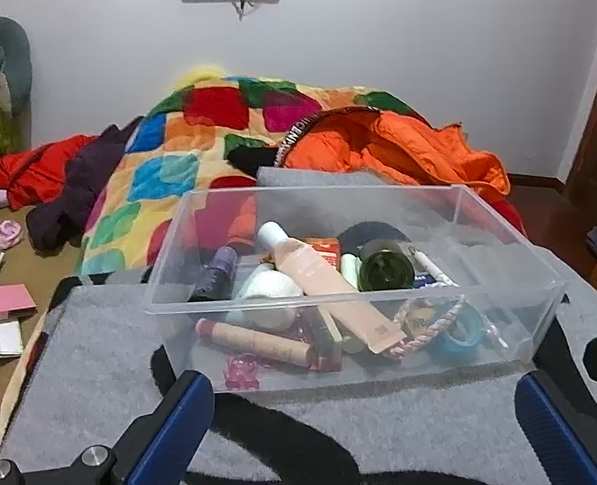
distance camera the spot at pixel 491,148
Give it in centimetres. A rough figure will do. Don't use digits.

two hundred five centimetres

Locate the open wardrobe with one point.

open wardrobe not visible

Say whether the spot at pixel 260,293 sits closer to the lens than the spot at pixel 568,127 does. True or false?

true

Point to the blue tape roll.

460,335

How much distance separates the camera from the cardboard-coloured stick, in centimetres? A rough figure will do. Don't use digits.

twenty-one centimetres

